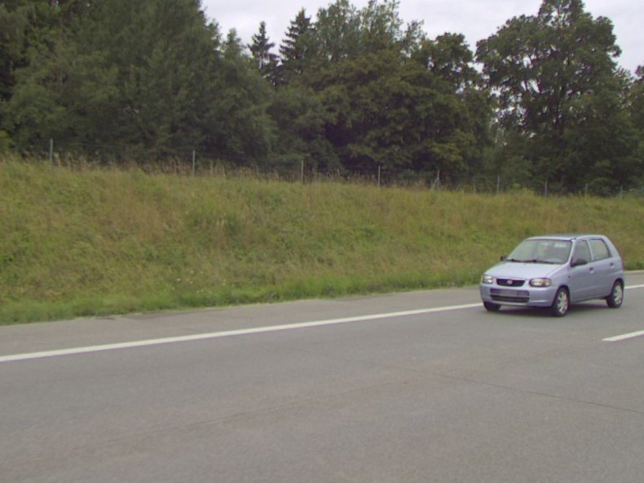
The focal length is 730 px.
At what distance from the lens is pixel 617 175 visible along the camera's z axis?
62175 mm

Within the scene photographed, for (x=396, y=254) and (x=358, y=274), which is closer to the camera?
(x=358, y=274)

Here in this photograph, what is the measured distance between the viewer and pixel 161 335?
10.2 m

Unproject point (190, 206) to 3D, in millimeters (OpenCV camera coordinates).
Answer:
(-3950, -997, 21707)

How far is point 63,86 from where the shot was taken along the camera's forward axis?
30290mm

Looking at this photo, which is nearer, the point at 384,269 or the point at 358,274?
the point at 358,274

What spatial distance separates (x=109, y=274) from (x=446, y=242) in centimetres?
1471

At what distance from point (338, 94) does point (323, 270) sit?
21.6m

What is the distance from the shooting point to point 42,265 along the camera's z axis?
53.8 feet

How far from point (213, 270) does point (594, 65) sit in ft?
158

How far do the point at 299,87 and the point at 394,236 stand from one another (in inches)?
867

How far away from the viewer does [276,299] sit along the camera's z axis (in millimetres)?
15346

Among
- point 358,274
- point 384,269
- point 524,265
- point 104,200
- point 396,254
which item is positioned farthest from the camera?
point 396,254

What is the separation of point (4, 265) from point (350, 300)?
7805 millimetres

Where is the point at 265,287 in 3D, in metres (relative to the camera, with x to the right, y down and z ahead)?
(-1.33, 1.04, 17.10)

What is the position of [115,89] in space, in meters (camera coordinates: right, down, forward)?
(-8.58, -6.08, 29.77)

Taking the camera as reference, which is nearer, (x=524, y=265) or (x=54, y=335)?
(x=54, y=335)

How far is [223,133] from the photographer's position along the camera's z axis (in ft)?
110

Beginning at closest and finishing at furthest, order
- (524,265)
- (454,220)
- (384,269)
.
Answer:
(524,265), (384,269), (454,220)

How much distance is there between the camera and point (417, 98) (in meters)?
42.1

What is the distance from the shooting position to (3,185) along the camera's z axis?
18848 millimetres

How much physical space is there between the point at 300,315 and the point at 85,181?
34.8 feet

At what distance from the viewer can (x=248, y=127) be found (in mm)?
35281
